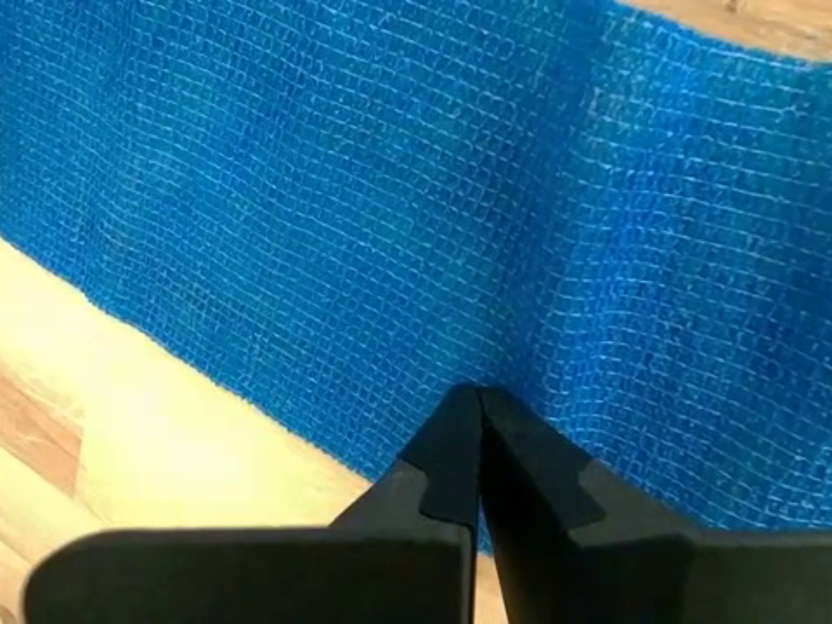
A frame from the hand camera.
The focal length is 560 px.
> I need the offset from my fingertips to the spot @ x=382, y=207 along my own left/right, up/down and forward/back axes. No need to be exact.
19 mm to the left, then 37 mm up, then 13 mm forward
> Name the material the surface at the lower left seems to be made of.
Wood
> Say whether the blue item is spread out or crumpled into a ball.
Spread out, slightly rippled
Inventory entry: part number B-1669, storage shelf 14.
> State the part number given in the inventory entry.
The part number is B-1669.
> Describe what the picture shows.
A blue woven or mesh cloth lies across a light wooden surface, with the dark jaws of a gripper at the bottom of the view.
